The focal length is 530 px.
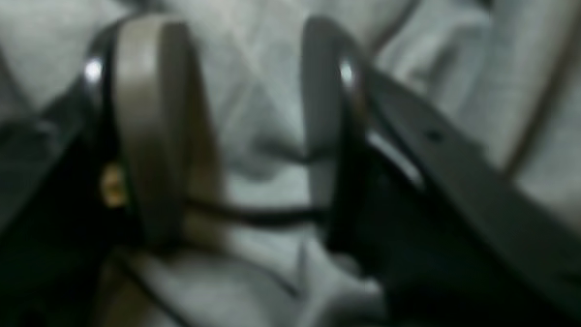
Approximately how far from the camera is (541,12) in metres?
0.114

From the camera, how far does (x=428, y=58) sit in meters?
0.118

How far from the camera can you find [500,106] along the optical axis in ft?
0.378

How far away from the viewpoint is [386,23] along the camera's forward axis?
119 millimetres
